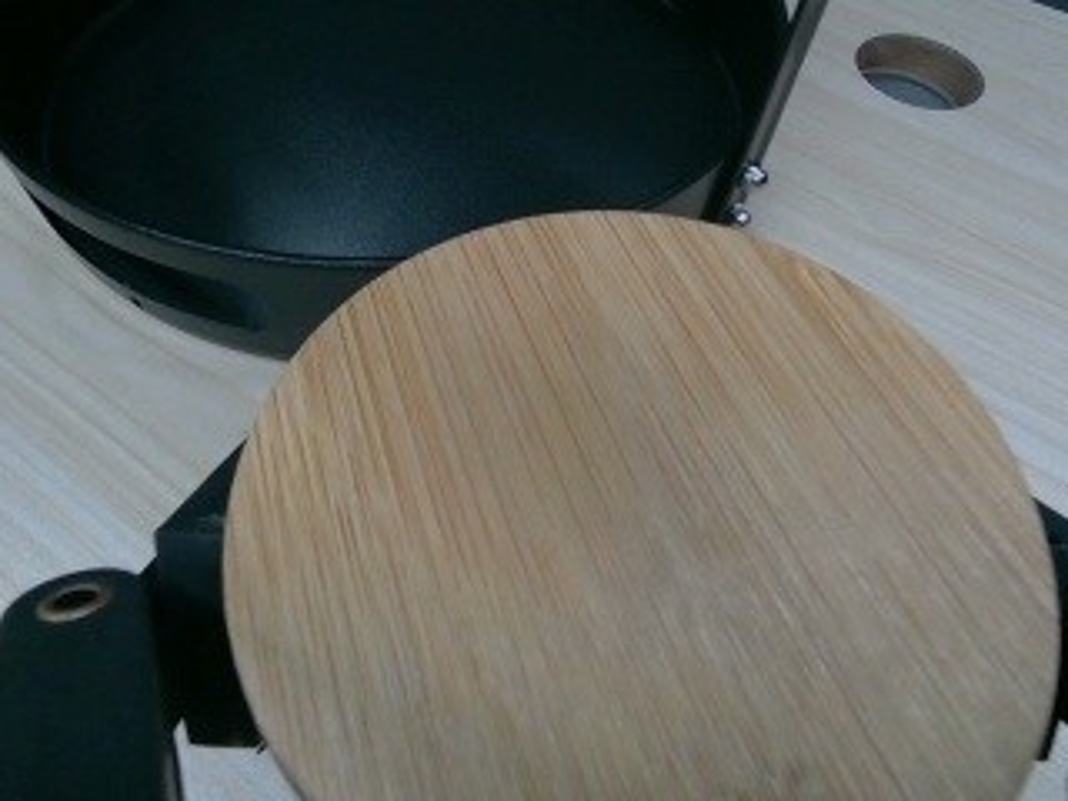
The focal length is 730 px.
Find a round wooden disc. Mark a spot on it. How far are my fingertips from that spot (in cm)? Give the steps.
Where the fingertips would meet: pixel (576, 455), depth ≈ 11.2 cm
Round wooden disc: pixel (642, 565), depth ≈ 6.6 cm
Forward = object depth - fingertip depth = 6.6 - 11.2 = -4.6 cm
Right of the fingertips ≈ 0.2 cm
Down from the fingertips ≈ 0.7 cm
Total distance = sqrt(forward^2 + right^2 + down^2) = sqrt((-4.6)^2 + 0.2^2 + 0.7^2) = 4.7 cm
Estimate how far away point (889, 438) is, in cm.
7.3
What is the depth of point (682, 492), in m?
0.07
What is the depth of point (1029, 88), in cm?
28.2
